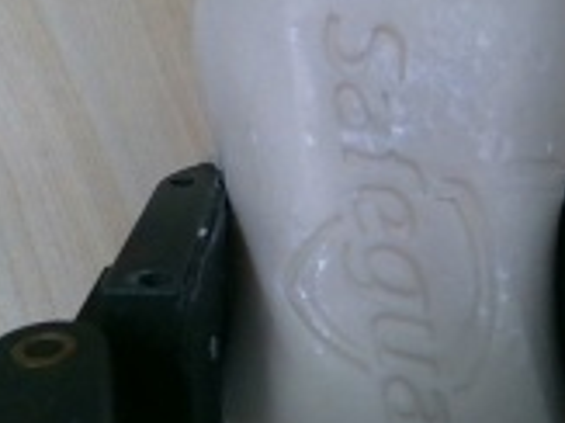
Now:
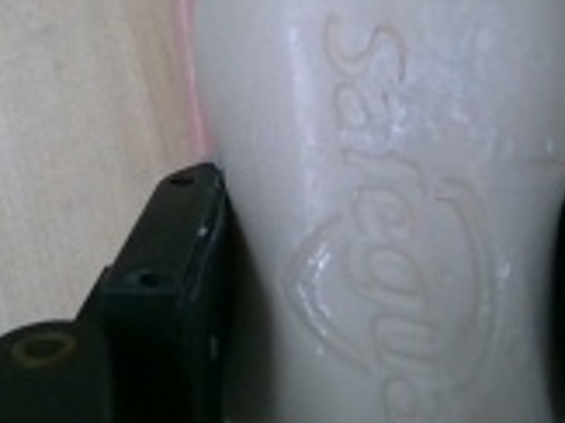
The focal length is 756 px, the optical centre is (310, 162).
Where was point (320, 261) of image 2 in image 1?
moved
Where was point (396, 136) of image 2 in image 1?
moved
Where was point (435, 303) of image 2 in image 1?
moved
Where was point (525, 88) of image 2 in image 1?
moved
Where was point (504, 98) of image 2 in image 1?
moved
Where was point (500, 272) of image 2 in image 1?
moved
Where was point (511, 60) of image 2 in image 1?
moved
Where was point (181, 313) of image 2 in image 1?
on the gripper
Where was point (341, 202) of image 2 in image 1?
moved
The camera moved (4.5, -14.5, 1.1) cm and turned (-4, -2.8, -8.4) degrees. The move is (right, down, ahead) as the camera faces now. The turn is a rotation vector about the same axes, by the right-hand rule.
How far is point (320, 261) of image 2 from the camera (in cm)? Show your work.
In image 1: it moved, so can't triangulate
Depth by eye ≈ 7.1 cm
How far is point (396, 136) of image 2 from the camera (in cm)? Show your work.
In image 1: it moved, so can't triangulate
Depth by eye ≈ 7.2 cm
